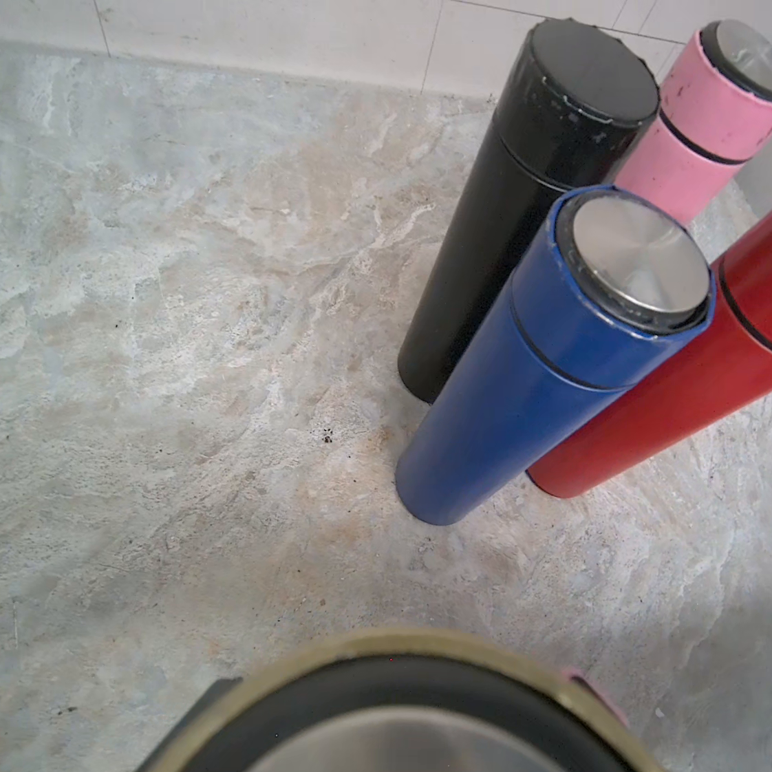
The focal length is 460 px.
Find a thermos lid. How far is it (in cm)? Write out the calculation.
Pixel: (580, 95)
Edge pixels: (520, 163), (618, 40)
Span in the image = sqrt((618 - 520)^2 + (163 - 40)^2) = 157 px
Actual span: about 6.5 cm
Distance = focal length * actual span / span in the image = 460 * 6.5 / 157 = 19.0 cm
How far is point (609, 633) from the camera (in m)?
0.33
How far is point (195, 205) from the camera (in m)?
0.39
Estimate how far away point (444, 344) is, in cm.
31.1
